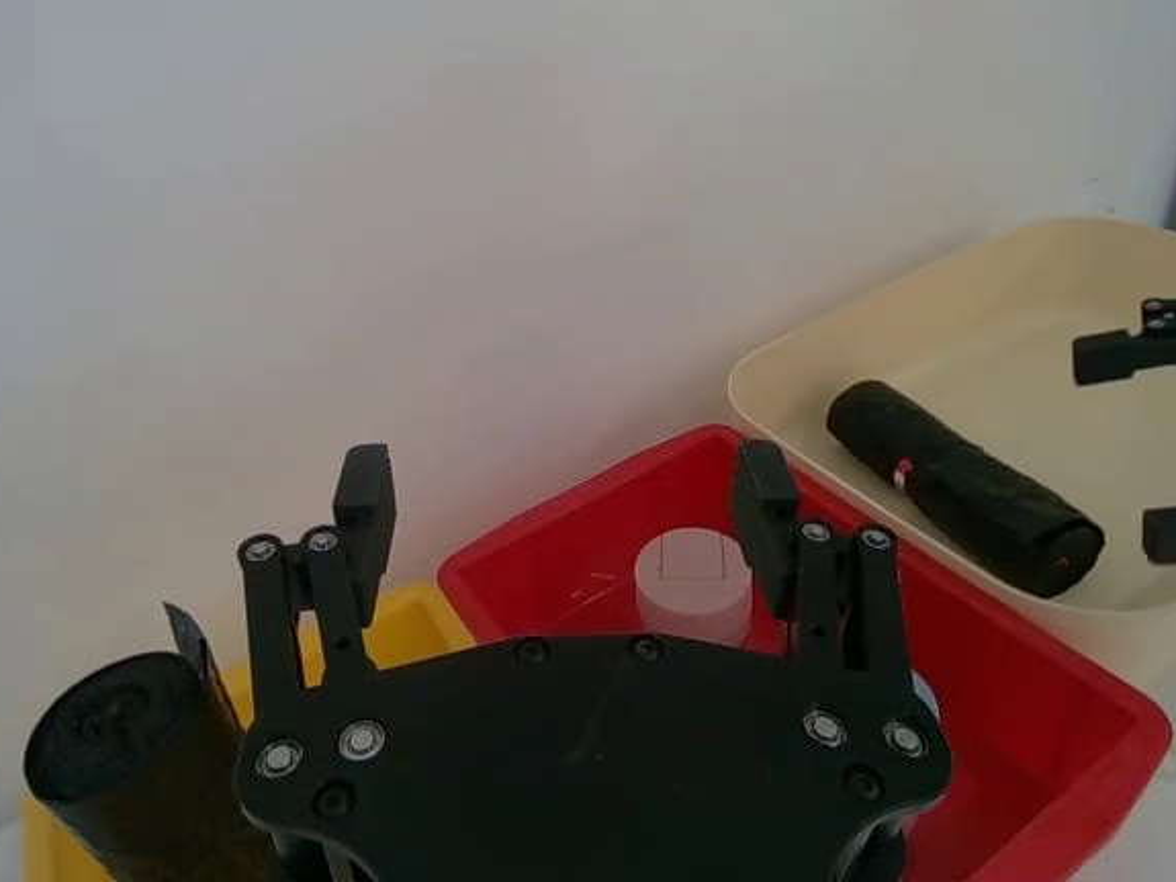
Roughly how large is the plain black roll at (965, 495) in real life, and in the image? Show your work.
Real size ≈ 17.5 cm
Edge pixels: (831, 408), (1085, 573)
Size in the image = √((1085 - 831)² + (573 - 408)²) = 303 px
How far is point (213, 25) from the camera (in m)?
0.304
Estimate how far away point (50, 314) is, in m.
0.316
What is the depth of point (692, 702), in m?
0.104
